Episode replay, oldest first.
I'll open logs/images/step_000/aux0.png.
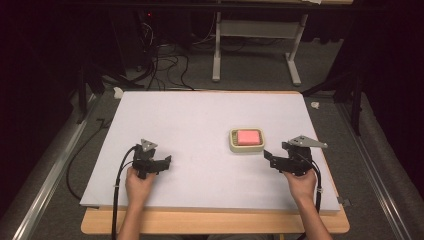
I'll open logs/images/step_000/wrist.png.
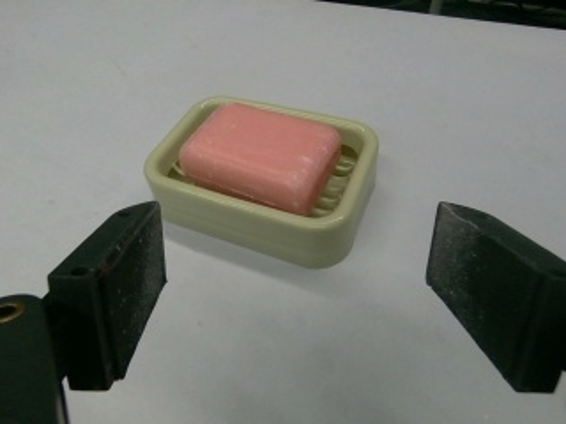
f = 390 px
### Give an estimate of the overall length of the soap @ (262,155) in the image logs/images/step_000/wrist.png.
78 millimeters or so.

